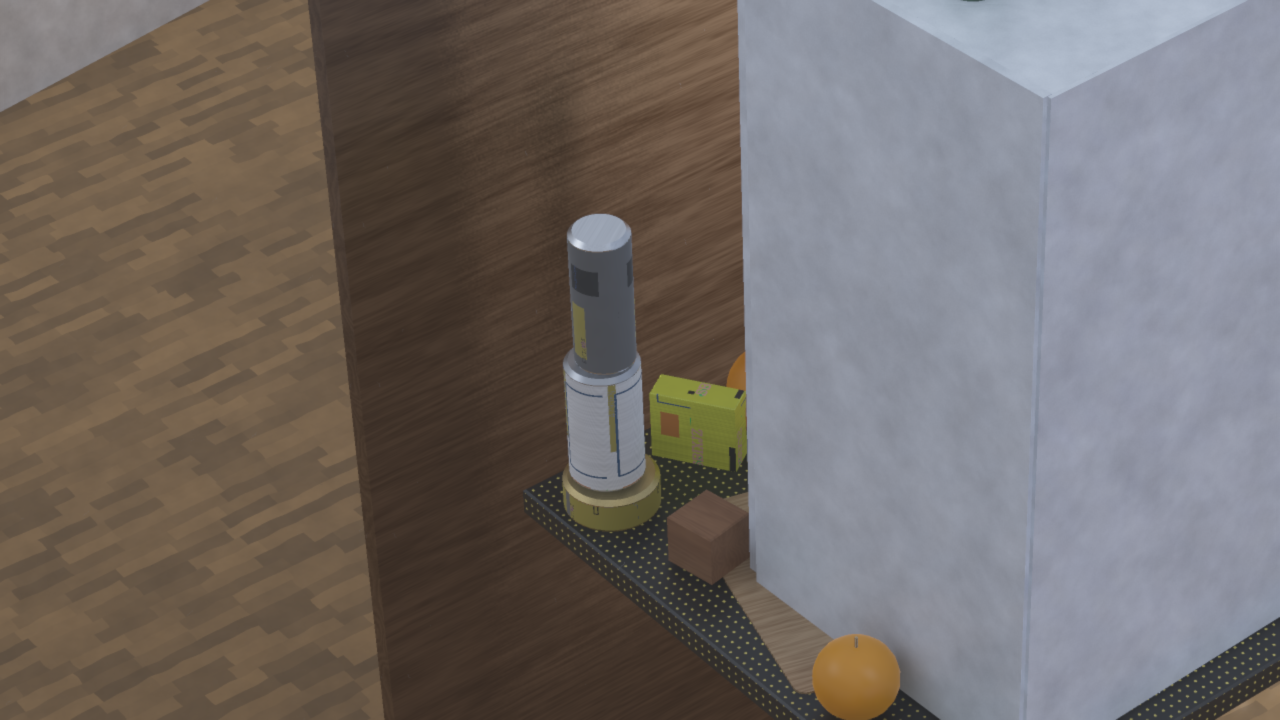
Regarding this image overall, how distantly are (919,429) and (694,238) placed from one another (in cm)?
80.5

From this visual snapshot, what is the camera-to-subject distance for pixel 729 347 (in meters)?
3.565

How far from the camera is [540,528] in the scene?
11.533 ft

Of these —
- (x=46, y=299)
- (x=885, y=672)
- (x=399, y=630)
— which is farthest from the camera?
(x=46, y=299)

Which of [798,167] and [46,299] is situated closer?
[798,167]

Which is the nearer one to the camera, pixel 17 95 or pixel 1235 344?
pixel 1235 344

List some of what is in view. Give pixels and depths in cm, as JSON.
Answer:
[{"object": "can", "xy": [602, 294], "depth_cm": 290.6}]

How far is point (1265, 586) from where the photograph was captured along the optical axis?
2881 millimetres

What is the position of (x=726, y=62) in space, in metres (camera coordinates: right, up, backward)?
(0.083, 0.285, -3.367)

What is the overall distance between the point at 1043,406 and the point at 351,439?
2.169 m

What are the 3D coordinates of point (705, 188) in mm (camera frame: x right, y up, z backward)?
(64, 167, -3432)

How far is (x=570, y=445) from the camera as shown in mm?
3019

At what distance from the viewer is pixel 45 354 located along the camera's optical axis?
4.797m

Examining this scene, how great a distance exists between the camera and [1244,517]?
2811 millimetres

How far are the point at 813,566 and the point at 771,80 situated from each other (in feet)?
1.484

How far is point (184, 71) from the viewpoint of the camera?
5.373 meters

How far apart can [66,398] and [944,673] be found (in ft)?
7.136

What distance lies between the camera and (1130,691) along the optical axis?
2.820 metres
